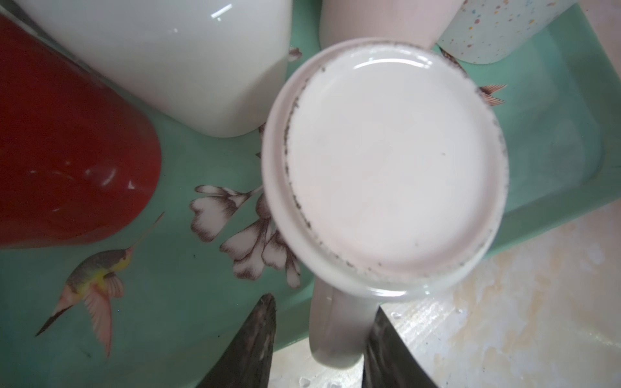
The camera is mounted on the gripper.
(1) Toward the white mug @ <346, 119>: must the green tray @ <179, 313> shift left or right in the frame?
Solution: Right.
(2) To be at the green tray @ <179, 313>, must the white mug @ <346, 119> go farther from the camera or closer to it?
Solution: Farther.
(3) In the image, should the white mug @ <346, 119> move up or down to reach the green tray @ <179, 313>?
Solution: Down.
